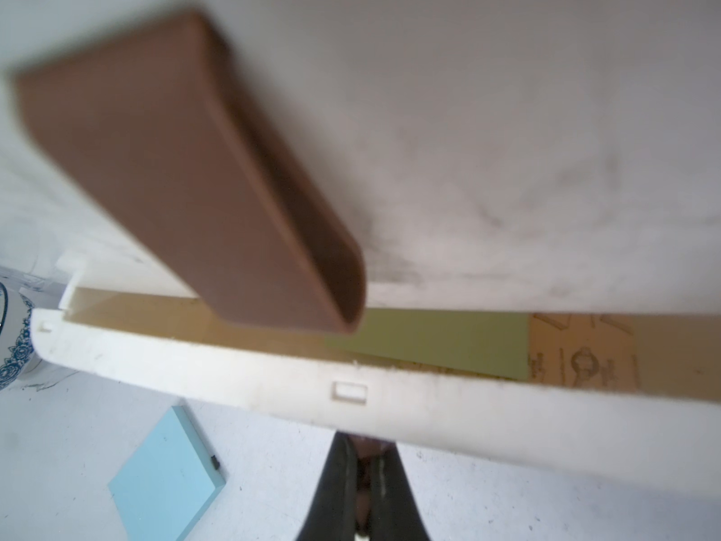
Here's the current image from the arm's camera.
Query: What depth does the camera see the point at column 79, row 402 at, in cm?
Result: about 30.2 centimeters
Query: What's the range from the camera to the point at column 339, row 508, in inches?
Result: about 2.5 inches
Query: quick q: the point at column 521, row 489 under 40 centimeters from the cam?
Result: yes
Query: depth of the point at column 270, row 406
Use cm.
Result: about 8.2 centimeters
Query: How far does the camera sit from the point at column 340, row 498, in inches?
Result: about 2.5 inches
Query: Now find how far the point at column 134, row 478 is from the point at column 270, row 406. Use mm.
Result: about 260 millimeters
